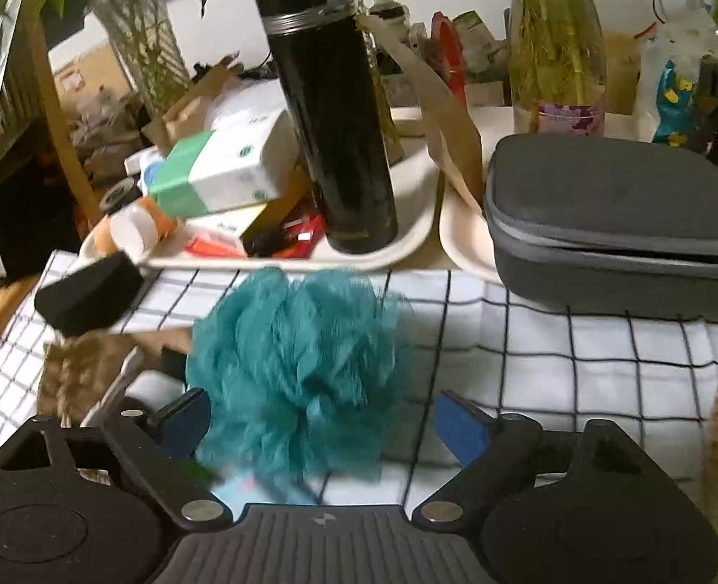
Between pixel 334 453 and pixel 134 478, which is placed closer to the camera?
pixel 134 478

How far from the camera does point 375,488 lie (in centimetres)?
20.6

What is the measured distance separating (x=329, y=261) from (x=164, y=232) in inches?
7.67

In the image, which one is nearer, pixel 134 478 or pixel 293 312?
pixel 134 478

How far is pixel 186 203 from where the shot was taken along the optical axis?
0.36 metres

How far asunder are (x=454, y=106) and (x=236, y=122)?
21.2 centimetres

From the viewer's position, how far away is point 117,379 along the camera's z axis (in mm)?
240

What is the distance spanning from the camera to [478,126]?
456 millimetres

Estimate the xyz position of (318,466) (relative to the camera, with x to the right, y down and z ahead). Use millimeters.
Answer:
(-18, 83, 181)

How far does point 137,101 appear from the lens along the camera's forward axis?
2.922 feet

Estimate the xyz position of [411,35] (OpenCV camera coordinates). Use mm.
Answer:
(103, -461, 629)

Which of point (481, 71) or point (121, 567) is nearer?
point (121, 567)

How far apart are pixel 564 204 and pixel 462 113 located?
0.14 meters

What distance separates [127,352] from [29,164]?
1.930ft

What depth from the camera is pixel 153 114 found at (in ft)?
1.52

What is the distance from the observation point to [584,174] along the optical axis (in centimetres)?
23.8

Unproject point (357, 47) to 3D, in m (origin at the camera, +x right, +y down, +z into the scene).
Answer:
(0.002, -0.157, 0.230)

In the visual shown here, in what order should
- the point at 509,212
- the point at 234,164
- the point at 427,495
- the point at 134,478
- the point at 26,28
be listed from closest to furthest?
the point at 134,478, the point at 427,495, the point at 509,212, the point at 234,164, the point at 26,28

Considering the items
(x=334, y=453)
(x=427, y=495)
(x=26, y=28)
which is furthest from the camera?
(x=26, y=28)

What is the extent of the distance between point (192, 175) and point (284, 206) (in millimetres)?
90

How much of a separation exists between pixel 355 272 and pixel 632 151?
247 mm

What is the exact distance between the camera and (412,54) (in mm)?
287

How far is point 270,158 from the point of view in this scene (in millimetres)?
325
